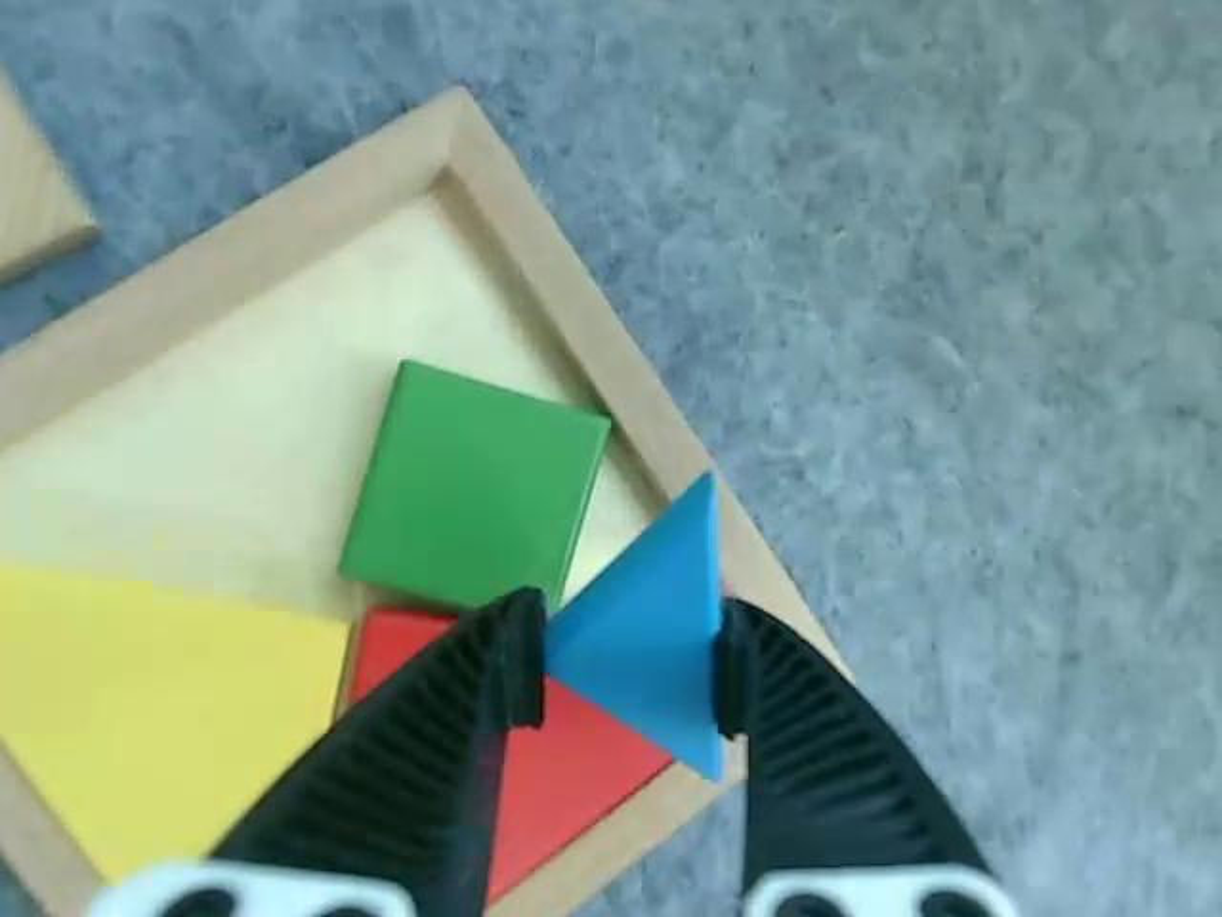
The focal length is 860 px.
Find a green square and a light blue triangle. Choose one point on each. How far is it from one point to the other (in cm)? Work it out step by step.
Green square: pixel (480, 488), depth: about 13.8 cm
Light blue triangle: pixel (650, 612), depth: about 11.1 cm
Offset in the image plane: about 3.1 cm
Depth offset = 13.8 - 11.1 = 2.7 cm
Distance = sqrt(offset in the image plane^2 + depth offset^2) = sqrt(3.1^2 + 2.7^2) = 4.1 cm
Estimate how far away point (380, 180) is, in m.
0.139
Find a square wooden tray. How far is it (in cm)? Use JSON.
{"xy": [506, 201], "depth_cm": 14.2}
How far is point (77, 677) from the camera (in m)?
0.126
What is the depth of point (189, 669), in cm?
12.8
